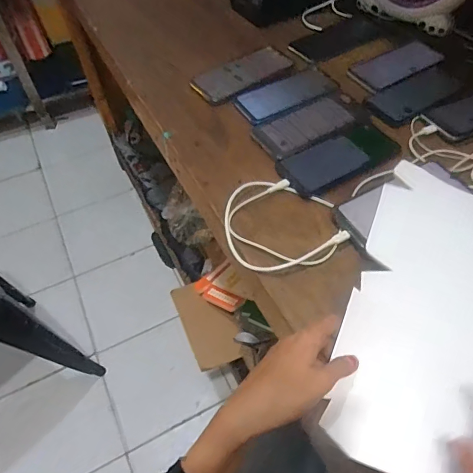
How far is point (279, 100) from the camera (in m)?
0.67
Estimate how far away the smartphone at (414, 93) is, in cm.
65.5
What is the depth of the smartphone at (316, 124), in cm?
61.7
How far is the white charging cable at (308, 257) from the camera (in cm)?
51.3
